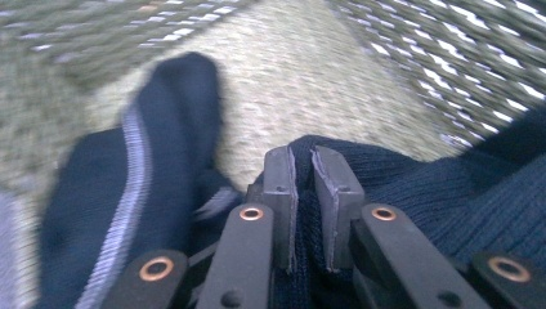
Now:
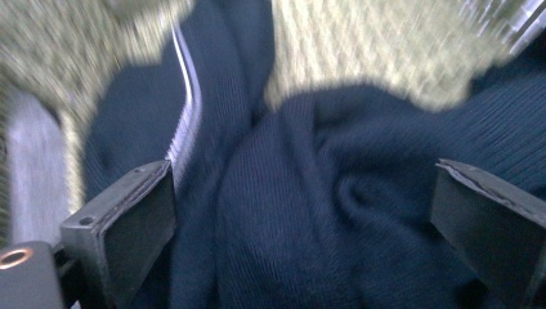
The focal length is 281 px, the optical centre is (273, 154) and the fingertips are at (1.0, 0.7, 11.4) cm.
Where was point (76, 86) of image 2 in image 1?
[31, 171]
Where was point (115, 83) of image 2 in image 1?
[75, 153]
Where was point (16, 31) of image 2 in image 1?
out of view
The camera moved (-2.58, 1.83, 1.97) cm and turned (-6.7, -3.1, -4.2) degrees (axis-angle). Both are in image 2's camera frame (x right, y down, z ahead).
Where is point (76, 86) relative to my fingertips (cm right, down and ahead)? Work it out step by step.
Same point in image 1: (31, 171)
Lens distortion: small
Without the rotation = (31, 171) rotated by (6.7, 3.1, 4.2) degrees = (56, 122)
Parallax in y = 122 - 86 = 36 px
Pixels from centre = 122 - 154 = -32 px
Depth = (focal length · move down - pixels from centre · move ahead) / parallax = (281 · 1.83 - (-32) · 1.97) / 36 = (514.23 - (-63.04)) / 36 = 577.27 / 36 = 16.0 cm
Right of the camera ≈ -11.4 cm
Down from the camera ≈ -3.9 cm
Offset = (right, down, depth) - fingertips = (-11.4, -3.9, 16.0) - (1.0, 0.7, 11.4) = (-12.4, -4.6, 4.6) cm
Would the fingertips close on that exact spot? no
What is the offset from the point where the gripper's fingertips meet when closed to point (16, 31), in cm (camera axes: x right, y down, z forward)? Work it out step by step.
Same point in image 1: out of view, so can't triangulate
Depth by eye ≈ 13.5 cm
Right of the camera ≈ -12.5 cm
Down from the camera ≈ -6.0 cm
Offset = (right, down, depth) - fingertips = (-12.5, -6.0, 13.5) - (1.0, 0.7, 11.4) = (-13.5, -6.7, 2.1) cm
Would the fingertips close on that exact spot? no
